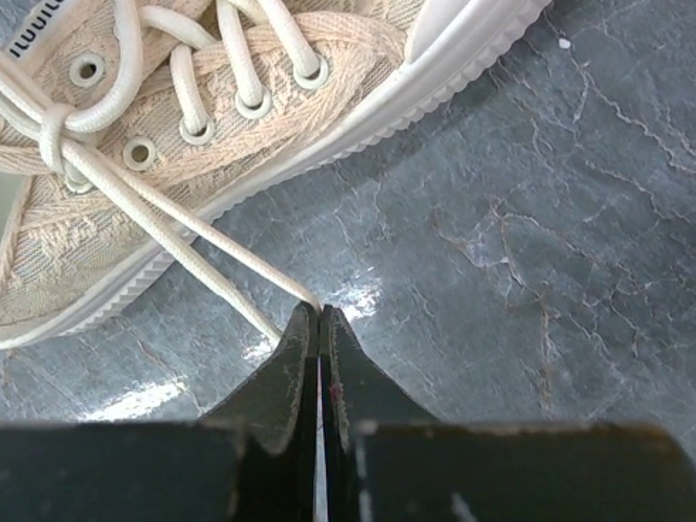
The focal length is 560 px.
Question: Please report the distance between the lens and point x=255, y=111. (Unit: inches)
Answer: about 5.4in

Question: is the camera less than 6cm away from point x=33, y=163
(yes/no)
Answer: no

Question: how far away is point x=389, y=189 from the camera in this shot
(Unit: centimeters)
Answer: about 18.8cm

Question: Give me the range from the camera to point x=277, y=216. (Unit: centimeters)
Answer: about 20.0cm

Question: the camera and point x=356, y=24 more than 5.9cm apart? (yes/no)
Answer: yes

